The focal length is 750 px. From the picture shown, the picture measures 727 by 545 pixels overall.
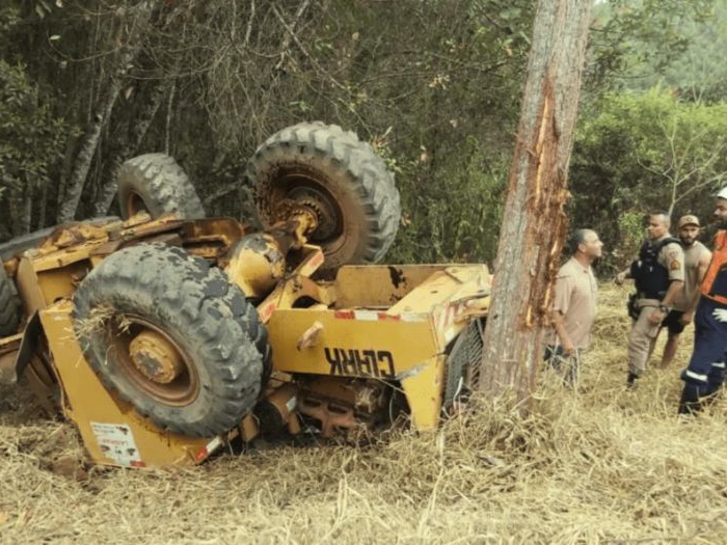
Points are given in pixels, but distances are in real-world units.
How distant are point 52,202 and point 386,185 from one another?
4.55 metres

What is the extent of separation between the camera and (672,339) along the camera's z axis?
6352 mm

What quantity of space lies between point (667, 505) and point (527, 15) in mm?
6485

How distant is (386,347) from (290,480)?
899mm

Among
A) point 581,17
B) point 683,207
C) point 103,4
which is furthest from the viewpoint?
point 683,207

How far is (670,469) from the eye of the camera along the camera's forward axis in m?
3.45

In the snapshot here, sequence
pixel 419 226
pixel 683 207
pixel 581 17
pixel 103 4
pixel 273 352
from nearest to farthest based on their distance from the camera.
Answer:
pixel 581 17, pixel 273 352, pixel 103 4, pixel 419 226, pixel 683 207

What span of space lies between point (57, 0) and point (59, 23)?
3.66 feet

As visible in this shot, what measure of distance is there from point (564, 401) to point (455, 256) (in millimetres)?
6091

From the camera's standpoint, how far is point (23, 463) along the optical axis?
172 inches

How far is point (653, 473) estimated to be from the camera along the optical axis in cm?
342

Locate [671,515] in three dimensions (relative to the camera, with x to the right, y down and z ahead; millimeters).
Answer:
(1277, 1008, 3145)

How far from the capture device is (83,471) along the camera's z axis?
4.48 meters

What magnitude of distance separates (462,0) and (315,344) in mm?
5519

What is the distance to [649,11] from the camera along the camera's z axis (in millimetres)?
8793

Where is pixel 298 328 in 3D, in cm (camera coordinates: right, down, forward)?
(-36, 31, 420)

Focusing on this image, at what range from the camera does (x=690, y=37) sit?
9582 mm

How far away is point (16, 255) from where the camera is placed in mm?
5103

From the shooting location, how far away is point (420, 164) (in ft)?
29.0

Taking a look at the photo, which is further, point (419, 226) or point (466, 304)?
point (419, 226)

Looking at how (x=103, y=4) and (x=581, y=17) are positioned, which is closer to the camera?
(x=581, y=17)

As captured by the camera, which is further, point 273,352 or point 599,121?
point 599,121

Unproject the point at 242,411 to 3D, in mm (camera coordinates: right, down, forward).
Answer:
(-626, 720, 3875)
